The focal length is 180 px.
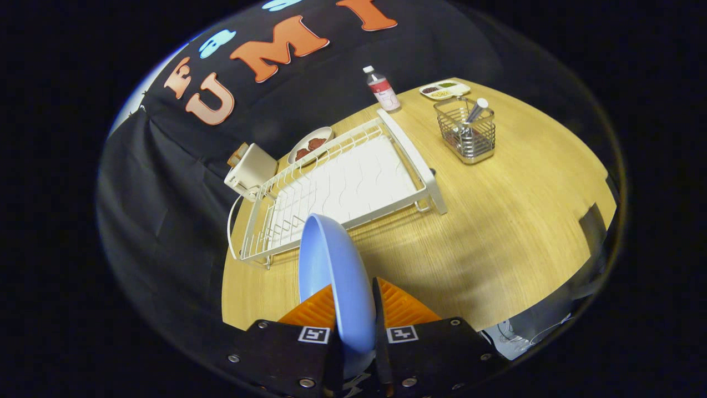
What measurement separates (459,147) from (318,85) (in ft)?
2.04

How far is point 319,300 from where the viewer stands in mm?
101

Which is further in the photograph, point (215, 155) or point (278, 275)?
point (215, 155)

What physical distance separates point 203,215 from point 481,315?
1085 millimetres

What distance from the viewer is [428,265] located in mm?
203

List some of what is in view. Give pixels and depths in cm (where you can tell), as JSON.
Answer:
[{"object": "basket", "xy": [466, 135]}, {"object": "blue plate", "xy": [333, 265], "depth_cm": 10.1}, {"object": "table", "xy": [497, 221], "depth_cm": 18.4}, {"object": "rack", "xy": [342, 187], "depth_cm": 38.8}, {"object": "spoon", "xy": [475, 112], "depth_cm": 18.5}]

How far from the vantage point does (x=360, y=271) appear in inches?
4.17

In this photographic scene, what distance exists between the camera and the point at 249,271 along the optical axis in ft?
1.32

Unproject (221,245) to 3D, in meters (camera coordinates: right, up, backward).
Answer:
(-0.687, -0.267, -0.732)

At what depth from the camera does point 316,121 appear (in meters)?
0.72

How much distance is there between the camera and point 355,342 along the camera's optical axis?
0.217 ft

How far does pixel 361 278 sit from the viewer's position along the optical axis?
0.10 m

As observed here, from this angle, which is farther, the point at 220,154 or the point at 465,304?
the point at 220,154

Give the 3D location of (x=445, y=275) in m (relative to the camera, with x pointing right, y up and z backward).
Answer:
(0.113, -0.106, -0.182)

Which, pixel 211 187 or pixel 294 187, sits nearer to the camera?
pixel 294 187

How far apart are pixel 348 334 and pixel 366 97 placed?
2.636ft

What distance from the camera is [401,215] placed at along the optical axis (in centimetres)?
27.5

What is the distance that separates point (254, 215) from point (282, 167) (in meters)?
0.33
